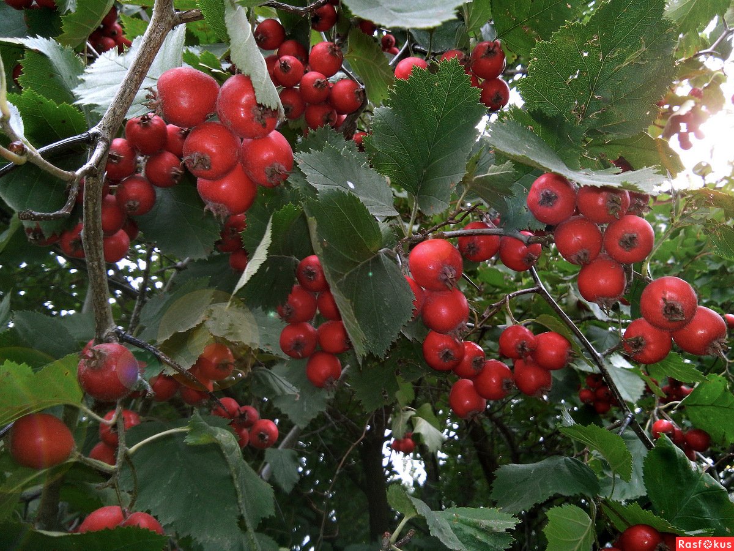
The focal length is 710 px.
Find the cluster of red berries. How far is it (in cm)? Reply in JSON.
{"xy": [305, 329], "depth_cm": 27.8}
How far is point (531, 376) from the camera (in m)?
0.305
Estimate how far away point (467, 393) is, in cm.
32.4
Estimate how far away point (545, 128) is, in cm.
21.9
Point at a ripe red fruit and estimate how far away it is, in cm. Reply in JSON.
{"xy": [40, 441], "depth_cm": 21.4}
